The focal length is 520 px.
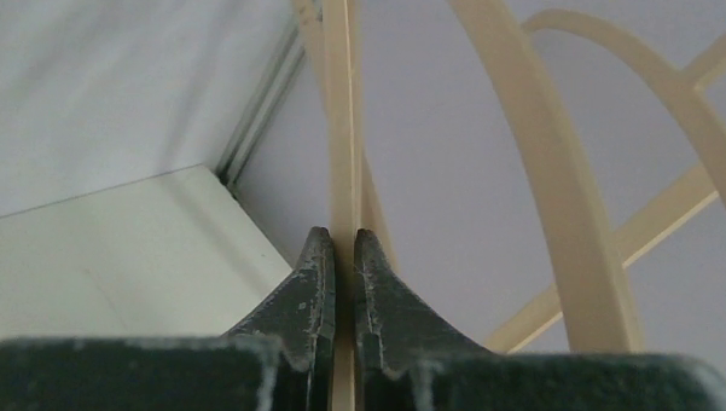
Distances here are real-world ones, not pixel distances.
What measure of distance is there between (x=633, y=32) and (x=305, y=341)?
0.472 metres

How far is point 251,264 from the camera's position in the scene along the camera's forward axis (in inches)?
25.61

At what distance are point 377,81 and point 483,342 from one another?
1.081ft

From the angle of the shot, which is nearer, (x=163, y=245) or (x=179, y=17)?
(x=179, y=17)

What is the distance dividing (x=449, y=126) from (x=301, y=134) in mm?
215

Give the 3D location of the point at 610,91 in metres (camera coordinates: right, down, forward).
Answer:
(0.225, -0.104, 0.470)

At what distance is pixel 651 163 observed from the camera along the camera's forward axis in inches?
18.51

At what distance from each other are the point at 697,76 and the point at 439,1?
9.73 inches

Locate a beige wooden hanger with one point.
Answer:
(341, 68)

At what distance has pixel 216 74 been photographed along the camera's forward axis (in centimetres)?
59.5

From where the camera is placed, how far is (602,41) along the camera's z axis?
1.509 feet

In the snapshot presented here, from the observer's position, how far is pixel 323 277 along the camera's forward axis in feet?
0.345

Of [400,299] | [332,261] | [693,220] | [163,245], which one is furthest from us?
[163,245]

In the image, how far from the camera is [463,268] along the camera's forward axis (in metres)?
0.613

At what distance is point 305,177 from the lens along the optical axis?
709 mm

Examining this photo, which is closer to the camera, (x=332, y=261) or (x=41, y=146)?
(x=332, y=261)

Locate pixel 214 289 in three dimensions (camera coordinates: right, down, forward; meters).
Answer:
(-0.170, 0.095, 0.597)

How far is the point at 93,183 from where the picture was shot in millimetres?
588
